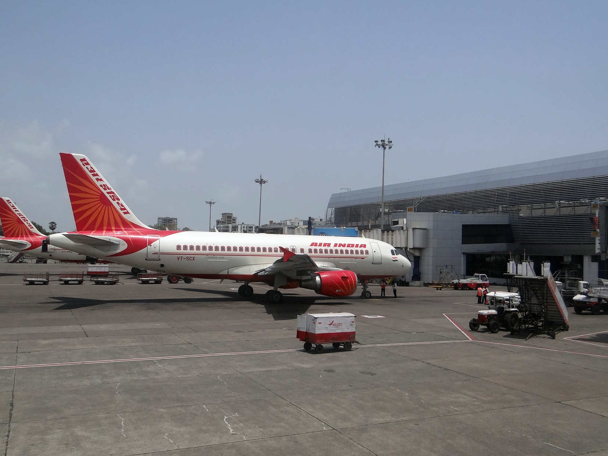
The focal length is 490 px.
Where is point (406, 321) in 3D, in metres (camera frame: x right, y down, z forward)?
(5.35, 4.91, 25.75)

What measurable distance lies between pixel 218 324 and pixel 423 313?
13.1m

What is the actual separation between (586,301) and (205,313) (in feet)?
80.4

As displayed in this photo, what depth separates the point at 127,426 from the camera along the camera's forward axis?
947 cm

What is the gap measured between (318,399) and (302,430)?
2.13 metres

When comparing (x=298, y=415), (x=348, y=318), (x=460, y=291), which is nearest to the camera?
(x=298, y=415)

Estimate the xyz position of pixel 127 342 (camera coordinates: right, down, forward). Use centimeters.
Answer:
(-653, 425, 1795)

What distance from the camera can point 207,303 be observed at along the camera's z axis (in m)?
30.7

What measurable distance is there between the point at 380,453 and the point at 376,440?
0.64m

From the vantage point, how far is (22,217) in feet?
176

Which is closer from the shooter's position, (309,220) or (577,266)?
(577,266)

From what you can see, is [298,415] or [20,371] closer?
[298,415]

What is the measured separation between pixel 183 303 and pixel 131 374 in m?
17.7

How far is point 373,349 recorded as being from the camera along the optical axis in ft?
59.2

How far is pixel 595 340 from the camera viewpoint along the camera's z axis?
72.1 feet

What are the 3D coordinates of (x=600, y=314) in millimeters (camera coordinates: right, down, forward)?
(19348, 5658, 32299)

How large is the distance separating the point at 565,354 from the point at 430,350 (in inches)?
198

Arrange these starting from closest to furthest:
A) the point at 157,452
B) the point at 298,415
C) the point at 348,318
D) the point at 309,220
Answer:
the point at 157,452 → the point at 298,415 → the point at 348,318 → the point at 309,220

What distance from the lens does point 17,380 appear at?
41.3 ft

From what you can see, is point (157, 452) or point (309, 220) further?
point (309, 220)

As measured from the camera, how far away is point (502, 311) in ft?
77.0

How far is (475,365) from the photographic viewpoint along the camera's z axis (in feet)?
52.5

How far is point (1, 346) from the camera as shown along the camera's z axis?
54.7ft
